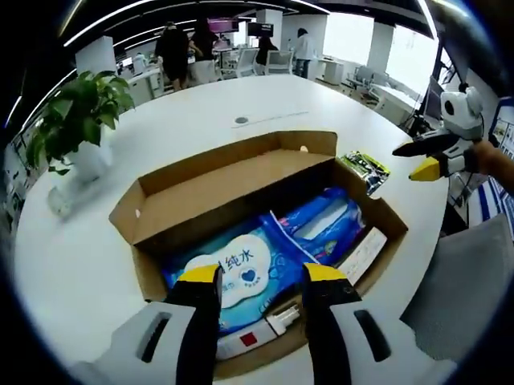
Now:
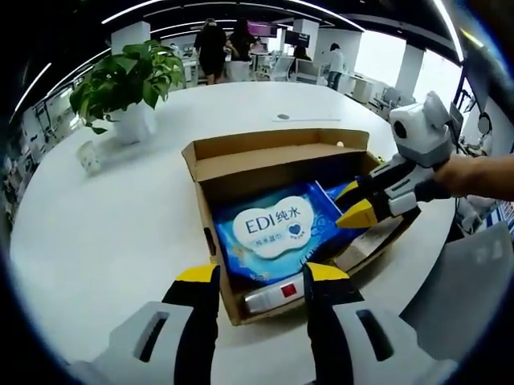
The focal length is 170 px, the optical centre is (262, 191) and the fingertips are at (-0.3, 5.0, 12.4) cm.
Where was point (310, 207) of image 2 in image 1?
[265, 245]
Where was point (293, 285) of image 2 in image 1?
[252, 333]
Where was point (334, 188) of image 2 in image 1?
[298, 211]
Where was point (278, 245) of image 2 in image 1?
[232, 294]
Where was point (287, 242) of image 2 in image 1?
[241, 291]
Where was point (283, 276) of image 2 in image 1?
[242, 324]
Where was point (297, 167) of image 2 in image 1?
[247, 198]
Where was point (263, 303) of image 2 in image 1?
[224, 351]
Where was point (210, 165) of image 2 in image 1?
[156, 207]
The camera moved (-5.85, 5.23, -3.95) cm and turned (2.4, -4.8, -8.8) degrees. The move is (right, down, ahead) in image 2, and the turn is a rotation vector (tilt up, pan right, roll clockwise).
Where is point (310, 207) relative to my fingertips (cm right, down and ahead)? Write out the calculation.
Same point in image 1: (265, 245)
Lens distortion: small
With the camera's turn undone = (265, 245) rotated by (-2.4, 4.8, 8.8) degrees = (270, 254)
Disparity in y = 254 − 207 = 47 px
Pixels from centre = 254 − 191 = 63 px
Depth = (focal length × move down − pixels from centre × move ahead) ÷ disparity = (170 × 5.23 − 63 × (-3.95)) ÷ 47 = (889.1 − (-248.85)) ÷ 47 = 1137.95 ÷ 47 = 24.2 cm
Right of the camera = (x − centre x) × depth ÷ focal length = (310 − 262) × 24.2 ÷ 170 = 6.8 cm
Down from the camera = (y − centre y) × depth ÷ focal length = (207 − 191) × 24.2 ÷ 170 = 2.3 cm
Offset = (right, down, depth) − fingertips = (6.8, 2.3, 24.2) − (-0.3, 5.0, 12.4) = (7.1, -2.7, 11.8) cm
Between the fingers? no
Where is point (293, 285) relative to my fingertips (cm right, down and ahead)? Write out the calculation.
Same point in image 1: (252, 333)
Lens distortion: too large to triangulate
Estimated depth ≈ 17.1 cm
Right of the camera ≈ 3.5 cm
Down from the camera ≈ 10.7 cm
Offset = (right, down, depth) − fingertips = (3.5, 10.7, 17.1) − (-0.3, 5.0, 12.4) = (3.8, 5.7, 4.7) cm
Between the fingers? no
